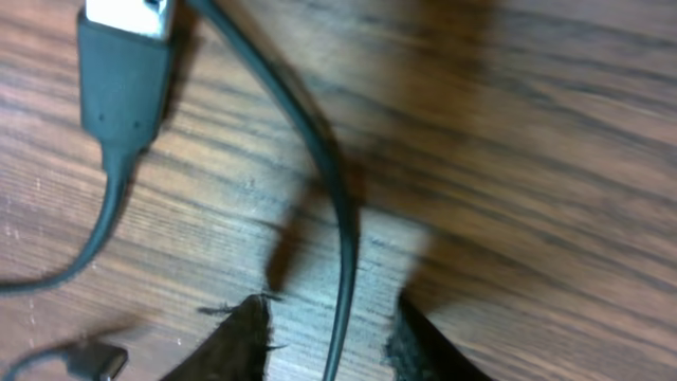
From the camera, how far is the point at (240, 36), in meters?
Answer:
0.065 m
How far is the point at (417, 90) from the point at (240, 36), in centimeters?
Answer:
3.5 cm
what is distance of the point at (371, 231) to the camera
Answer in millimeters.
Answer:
82 mm
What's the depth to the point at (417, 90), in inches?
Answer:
2.5 in
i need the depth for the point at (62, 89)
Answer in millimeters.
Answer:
78 mm
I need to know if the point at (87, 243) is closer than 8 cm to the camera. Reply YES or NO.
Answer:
NO
